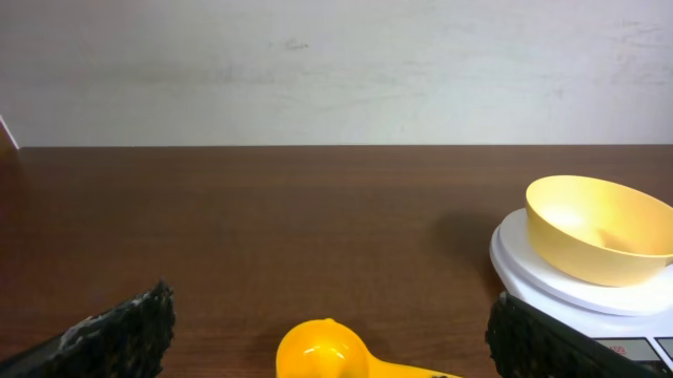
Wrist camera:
<question>Relative to the scale at pixel (623, 315), is steering to the left a move away from or toward it?</question>
<answer>Away from.</answer>
<question>If you stood in front of the camera looking at it, would the scale at pixel (623, 315) be on your right?</question>
<answer>No.</answer>
